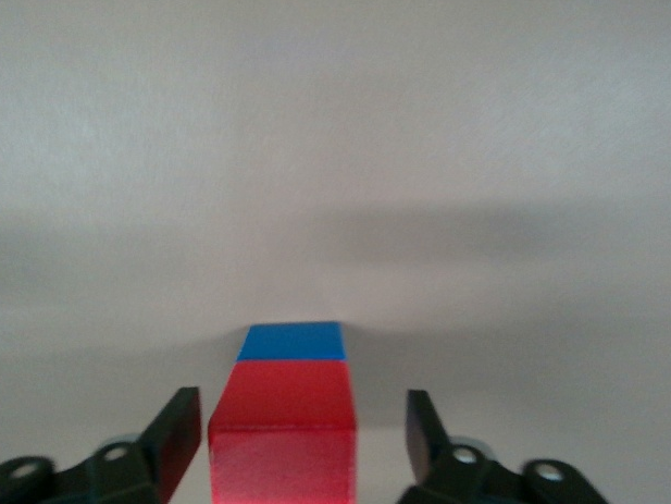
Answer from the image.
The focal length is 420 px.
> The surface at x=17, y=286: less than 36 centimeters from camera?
Yes.
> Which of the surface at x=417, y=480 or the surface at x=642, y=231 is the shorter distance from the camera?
The surface at x=417, y=480.
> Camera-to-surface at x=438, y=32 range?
20.9 centimeters.
